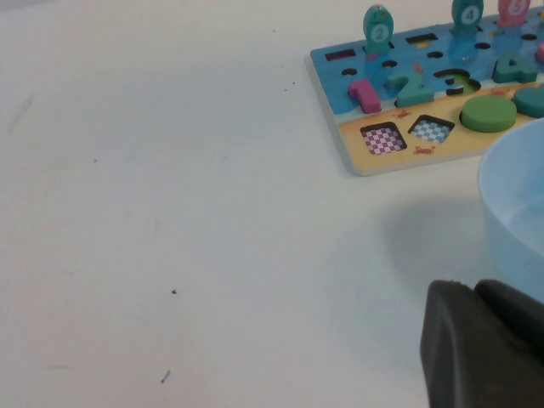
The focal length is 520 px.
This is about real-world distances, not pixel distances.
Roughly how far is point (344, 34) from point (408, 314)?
360 mm

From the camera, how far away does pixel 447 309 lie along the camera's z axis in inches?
3.98

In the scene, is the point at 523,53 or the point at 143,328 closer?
the point at 143,328

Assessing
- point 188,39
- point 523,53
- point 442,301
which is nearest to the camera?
point 442,301

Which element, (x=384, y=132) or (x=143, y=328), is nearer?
(x=143, y=328)

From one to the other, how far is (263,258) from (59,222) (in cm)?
16.2

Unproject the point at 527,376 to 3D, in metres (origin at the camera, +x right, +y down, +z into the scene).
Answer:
(0.038, 0.025, 0.077)

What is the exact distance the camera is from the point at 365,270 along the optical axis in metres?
0.310

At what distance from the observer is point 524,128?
0.300 m

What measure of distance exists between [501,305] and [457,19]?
0.451 metres

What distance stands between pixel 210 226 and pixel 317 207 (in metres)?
0.075

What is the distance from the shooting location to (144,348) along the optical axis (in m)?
0.291

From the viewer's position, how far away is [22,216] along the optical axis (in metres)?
0.394

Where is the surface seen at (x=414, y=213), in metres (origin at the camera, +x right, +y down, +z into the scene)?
(0.092, 0.003, 0.341)

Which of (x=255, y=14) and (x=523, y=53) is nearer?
(x=523, y=53)

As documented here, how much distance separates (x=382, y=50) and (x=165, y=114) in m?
0.210

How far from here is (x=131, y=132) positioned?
1.508 ft

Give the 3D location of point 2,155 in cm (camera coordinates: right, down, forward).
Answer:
(-23.8, -4.7, 45.8)

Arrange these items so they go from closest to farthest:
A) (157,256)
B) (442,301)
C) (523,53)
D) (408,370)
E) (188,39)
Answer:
(442,301) → (408,370) → (157,256) → (523,53) → (188,39)

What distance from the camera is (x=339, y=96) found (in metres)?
0.444

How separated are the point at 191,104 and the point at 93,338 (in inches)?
9.91

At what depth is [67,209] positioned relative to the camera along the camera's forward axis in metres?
0.392

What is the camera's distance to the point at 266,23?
59.2 centimetres
